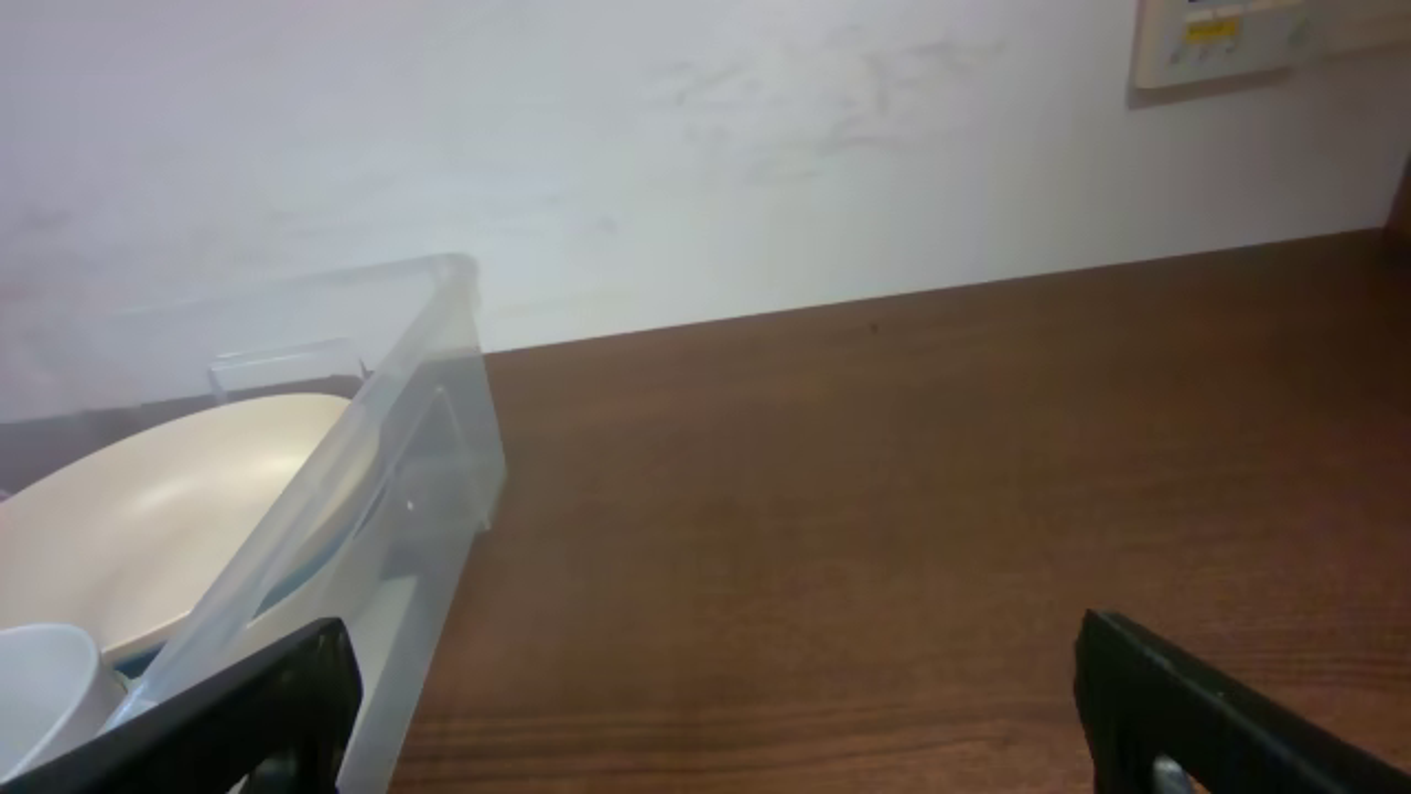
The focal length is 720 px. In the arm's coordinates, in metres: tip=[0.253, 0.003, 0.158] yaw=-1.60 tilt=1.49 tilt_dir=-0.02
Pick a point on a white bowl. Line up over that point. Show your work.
White bowl: pixel (47, 695)
Spot straight below the gripper: below the picture
Gap right in the picture: about -0.181 m
Gap up in the picture: about 0.058 m
Picture right, in the arm's axes = (cos(yaw), sin(yaw)) = (cos(-1.60), sin(-1.60)) = (-0.029, -1.000)
Picture up, in the arm's axes = (-sin(yaw), cos(yaw)) = (1.000, -0.029)
Move = gap right * picture right + gap up * picture up = -0.181 * (-0.029, -1.000) + 0.058 * (1.000, -0.029) = (0.063, 0.179) m
Target = tip + move = (0.253, 0.003) + (0.063, 0.179) = (0.316, 0.182) m
Length of the move = sqrt(0.063^2 + 0.179^2) = 0.190 m
Lined up already (within 0.02 m)? 0.190 >= 0.02, so no
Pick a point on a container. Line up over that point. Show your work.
Container: pixel (360, 334)
Spot straight below the gripper: below the picture
Gap right in the picture: about -0.217 m
Gap up in the picture: about 0.327 m
Picture right, in the arm's axes = (cos(yaw), sin(yaw)) = (cos(-1.60), sin(-1.60)) = (-0.029, -1.000)
Picture up, in the arm's axes = (-sin(yaw), cos(yaw)) = (1.000, -0.029)
Move = gap right * picture right + gap up * picture up = -0.217 * (-0.029, -1.000) + 0.327 * (1.000, -0.029) = (0.333, 0.208) m
Target = tip + move = (0.253, 0.003) + (0.333, 0.208) = (0.586, 0.211) m
Length of the move = sqrt(0.333^2 + 0.208^2) = 0.393 m
Lined up already (within 0.02 m)? 0.393 >= 0.02, so no
